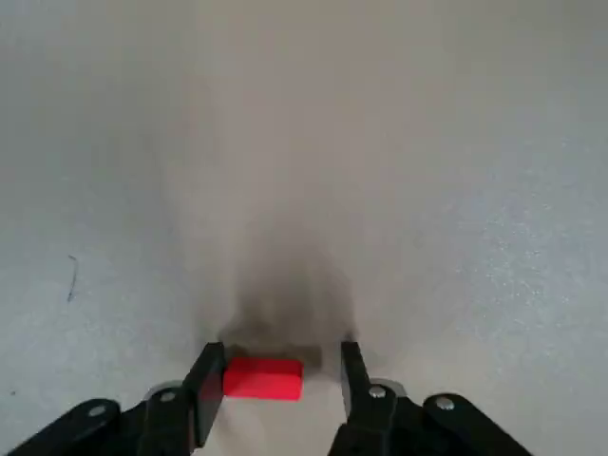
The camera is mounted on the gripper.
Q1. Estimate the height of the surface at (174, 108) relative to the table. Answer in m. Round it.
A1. About 0.00 metres.

